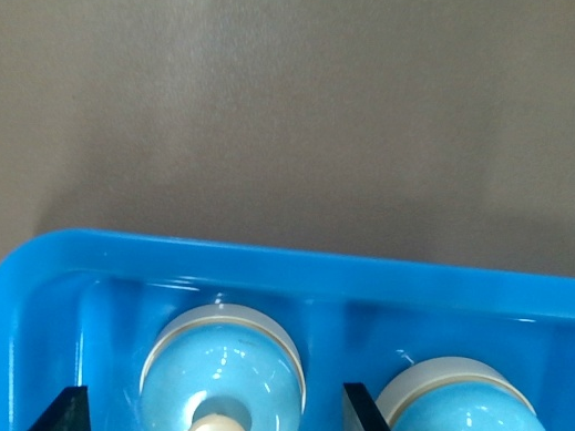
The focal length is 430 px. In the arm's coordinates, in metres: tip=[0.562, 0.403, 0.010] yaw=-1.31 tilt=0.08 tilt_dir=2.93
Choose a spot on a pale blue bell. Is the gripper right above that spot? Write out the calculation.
Pale blue bell: pixel (222, 383)
Going straight down, the gripper lands at: (215, 391)
Offset right in the picture ≈ 0.005 m
Offset up in the picture ≈ 0.018 m
Picture right, in the arm's axes = (cos(yaw), sin(yaw)) = (cos(-1.31), sin(-1.31)) = (0.258, -0.966)
Picture up, in the arm's axes = (-sin(yaw), cos(yaw)) = (0.966, 0.258)
Move = offset right × picture right + offset up × picture up = 0.005 × (0.258, -0.966) + 0.018 × (0.966, 0.258) = (0.019, 0.000) m
Target = tip + move = (0.562, 0.403) + (0.019, 0.000) = (0.581, 0.403) m
Distance to move = √(0.019² + 0.000²) = 0.019 m
Lined up (within 0.02 m)? 0.019 < 0.02, so yes
